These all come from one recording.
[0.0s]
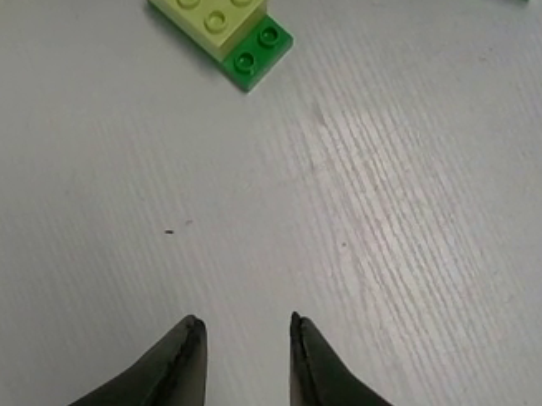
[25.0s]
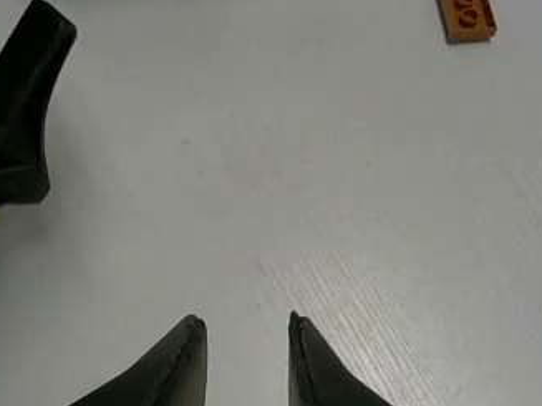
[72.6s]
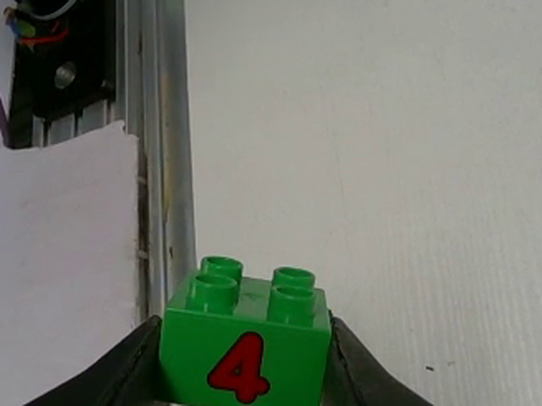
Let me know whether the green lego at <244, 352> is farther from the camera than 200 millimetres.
No.
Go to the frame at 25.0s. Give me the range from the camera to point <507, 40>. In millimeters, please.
~478 millimetres.
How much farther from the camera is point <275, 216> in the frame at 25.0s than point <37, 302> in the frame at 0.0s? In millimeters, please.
122 millimetres.
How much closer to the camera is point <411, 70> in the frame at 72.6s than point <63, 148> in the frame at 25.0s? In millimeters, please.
96 millimetres.
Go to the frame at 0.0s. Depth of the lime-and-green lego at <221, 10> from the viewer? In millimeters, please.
~282 millimetres.
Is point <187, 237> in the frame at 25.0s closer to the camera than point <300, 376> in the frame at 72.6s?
No.
